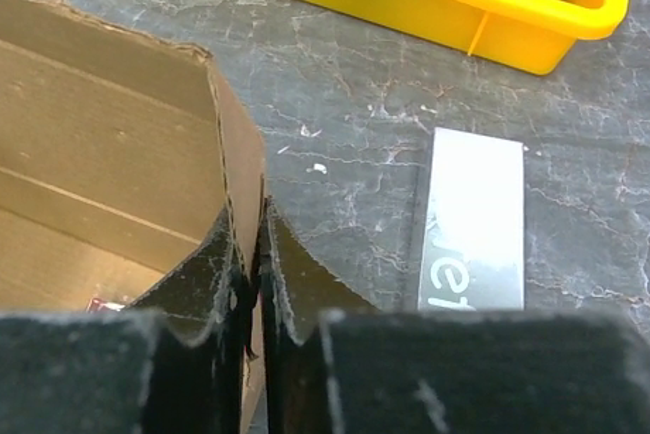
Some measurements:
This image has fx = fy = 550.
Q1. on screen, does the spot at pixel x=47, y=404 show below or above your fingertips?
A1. The spot at pixel x=47, y=404 appears below the fingertips in the image.

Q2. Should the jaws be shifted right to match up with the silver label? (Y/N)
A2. Y

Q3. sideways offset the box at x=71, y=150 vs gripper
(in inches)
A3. 2.5 in left to line up with the box at x=71, y=150.

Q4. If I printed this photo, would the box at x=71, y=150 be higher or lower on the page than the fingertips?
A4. In the photo, the box at x=71, y=150 appears higher than the fingertips.

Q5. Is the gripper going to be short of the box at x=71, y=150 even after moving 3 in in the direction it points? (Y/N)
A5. N

